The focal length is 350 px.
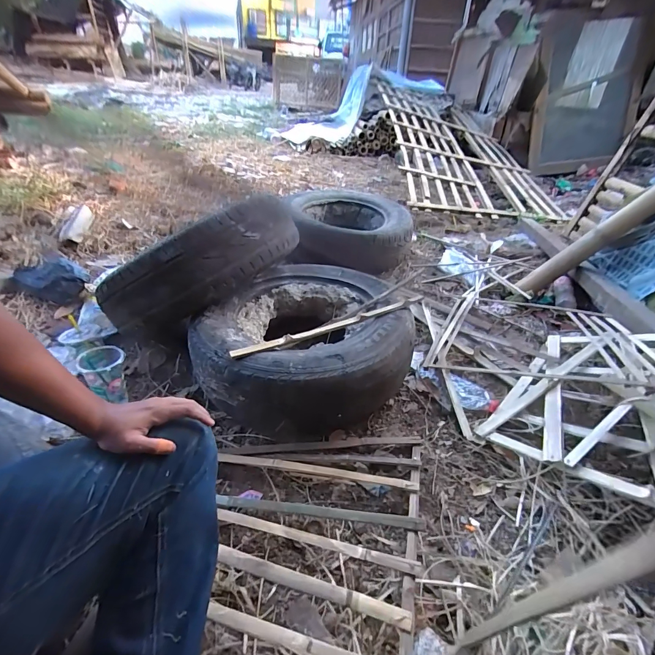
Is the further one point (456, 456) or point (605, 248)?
point (605, 248)

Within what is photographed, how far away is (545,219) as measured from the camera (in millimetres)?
2211

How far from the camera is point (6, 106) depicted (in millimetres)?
1894

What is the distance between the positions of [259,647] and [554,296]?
1500 mm

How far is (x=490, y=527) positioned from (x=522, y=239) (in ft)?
5.389

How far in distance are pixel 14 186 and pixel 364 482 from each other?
219.0 cm

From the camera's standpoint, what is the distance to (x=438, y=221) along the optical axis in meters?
2.419

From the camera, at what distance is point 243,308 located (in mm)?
993

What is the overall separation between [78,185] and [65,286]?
0.936 meters

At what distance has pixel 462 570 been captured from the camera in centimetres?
59.5

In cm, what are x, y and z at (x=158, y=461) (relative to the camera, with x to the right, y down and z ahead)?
(-22.4, 17.9, 46.8)

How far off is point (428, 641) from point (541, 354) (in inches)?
31.65

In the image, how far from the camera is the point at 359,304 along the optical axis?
1.035 m

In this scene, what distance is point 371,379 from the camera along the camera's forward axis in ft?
2.444

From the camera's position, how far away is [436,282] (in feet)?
4.813

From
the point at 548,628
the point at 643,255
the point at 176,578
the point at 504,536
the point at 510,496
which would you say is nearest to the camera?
the point at 176,578

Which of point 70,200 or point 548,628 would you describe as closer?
point 548,628

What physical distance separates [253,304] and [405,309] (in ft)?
1.418

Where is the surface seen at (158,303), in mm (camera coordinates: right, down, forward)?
(-431, -62, 899)

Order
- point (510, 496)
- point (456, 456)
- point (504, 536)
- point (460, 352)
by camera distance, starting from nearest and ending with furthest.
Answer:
point (504, 536), point (510, 496), point (456, 456), point (460, 352)

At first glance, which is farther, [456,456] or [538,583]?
[456,456]

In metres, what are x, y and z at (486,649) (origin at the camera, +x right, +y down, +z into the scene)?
(0.223, 0.449, 0.492)

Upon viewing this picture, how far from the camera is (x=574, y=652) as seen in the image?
49.9cm
